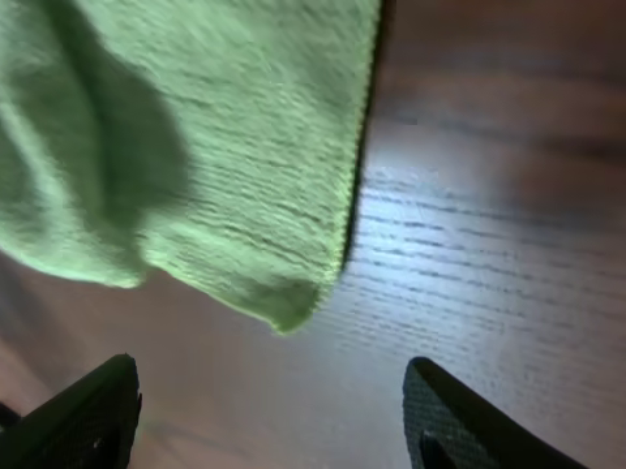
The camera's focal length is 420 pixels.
how about the point at (68, 261), is it farther than 10 centimetres from the camera
Answer: yes
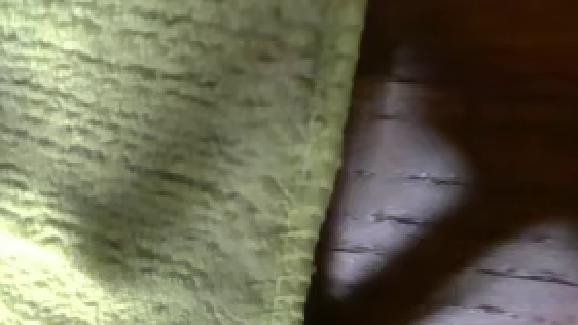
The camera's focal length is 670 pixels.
how about the point at (264, 124), is it farther than 10 centimetres from the camera
Answer: no
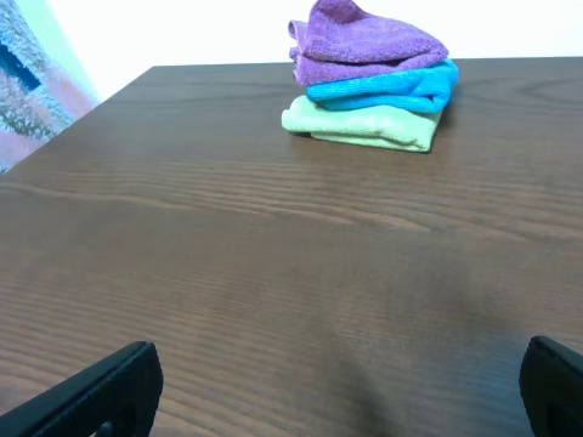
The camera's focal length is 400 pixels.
how about the point at (439, 226), is it farther than 80 centimetres from the camera
Answer: no
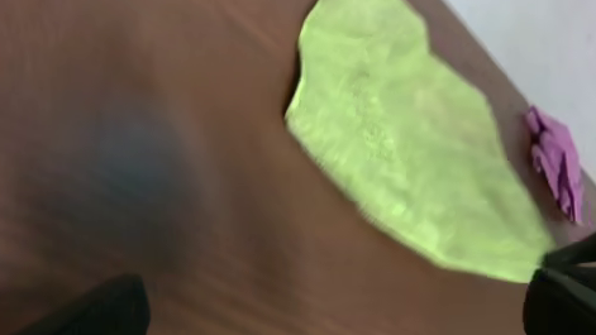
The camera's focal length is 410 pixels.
how about the point at (366, 200), is it farther than 10 centimetres from the camera
Answer: yes
